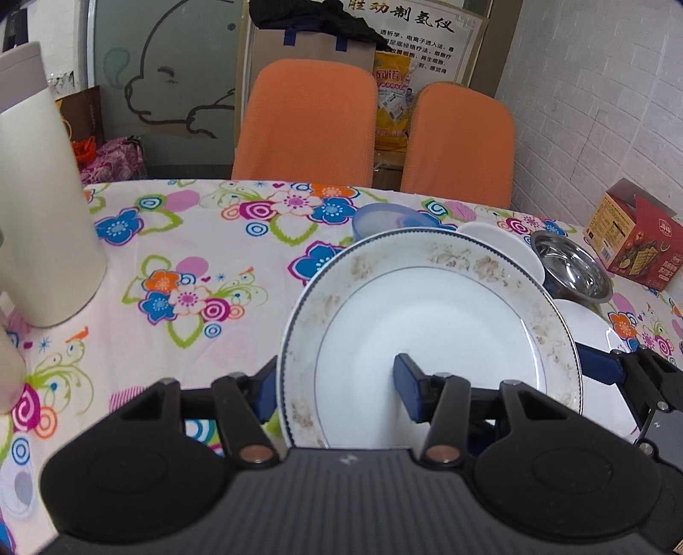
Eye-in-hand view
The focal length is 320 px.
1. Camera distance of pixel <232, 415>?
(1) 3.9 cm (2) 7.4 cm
(2)
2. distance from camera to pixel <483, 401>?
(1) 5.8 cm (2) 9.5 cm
(2)
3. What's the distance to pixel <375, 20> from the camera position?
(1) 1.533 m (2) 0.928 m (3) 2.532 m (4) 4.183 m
(2)
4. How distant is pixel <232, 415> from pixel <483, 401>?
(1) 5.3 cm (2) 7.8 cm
(2)
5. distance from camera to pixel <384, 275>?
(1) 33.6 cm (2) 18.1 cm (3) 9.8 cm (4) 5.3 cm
(2)
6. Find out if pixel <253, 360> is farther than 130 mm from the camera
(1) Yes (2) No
(1)
